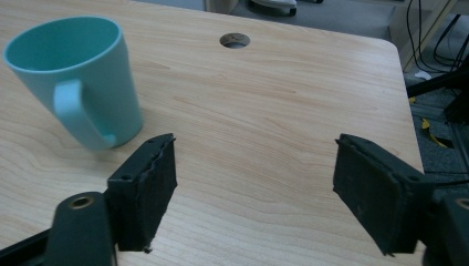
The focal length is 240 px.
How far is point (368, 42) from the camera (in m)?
0.386
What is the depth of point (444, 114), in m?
1.184
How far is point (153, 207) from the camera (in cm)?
7.5
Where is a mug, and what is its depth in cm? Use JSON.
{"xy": [77, 78], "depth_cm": 17.3}
